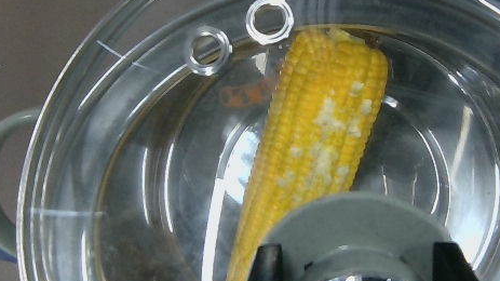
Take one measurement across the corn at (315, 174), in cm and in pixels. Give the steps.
Real size: about 4.9 cm
Edge pixels: (256, 154), (349, 186)
Apparent size = sqrt((349 - 256)^2 + (186 - 154)^2) = 98 px
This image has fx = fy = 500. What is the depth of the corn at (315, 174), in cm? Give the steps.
Depth = focal length * real size / apparent size = 500 * 4.9 / 98 = 25.0 cm
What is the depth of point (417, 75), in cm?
27.3
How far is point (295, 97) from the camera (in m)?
0.23
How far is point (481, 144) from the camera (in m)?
0.27
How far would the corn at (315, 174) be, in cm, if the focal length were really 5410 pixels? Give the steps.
Depth = focal length * real size / apparent size = 5410 * 4.9 / 98 = 270.5 cm
